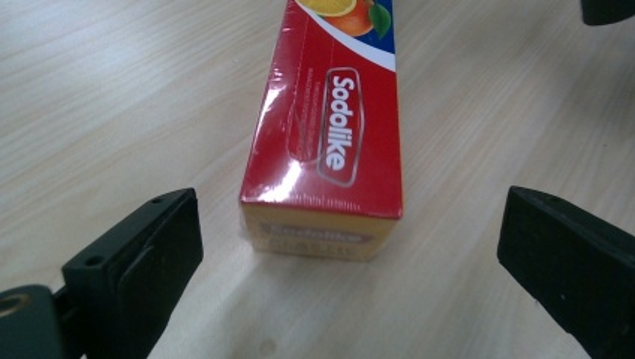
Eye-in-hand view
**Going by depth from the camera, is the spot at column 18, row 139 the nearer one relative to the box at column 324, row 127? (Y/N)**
N

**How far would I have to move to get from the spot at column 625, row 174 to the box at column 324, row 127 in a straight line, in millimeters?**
Around 186 millimeters.

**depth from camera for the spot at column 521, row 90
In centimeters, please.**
It's 21.0 centimeters away.

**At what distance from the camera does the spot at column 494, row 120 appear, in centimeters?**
Around 19.5 centimeters.

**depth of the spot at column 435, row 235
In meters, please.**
Depth: 0.155 meters.

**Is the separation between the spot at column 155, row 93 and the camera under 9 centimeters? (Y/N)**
N

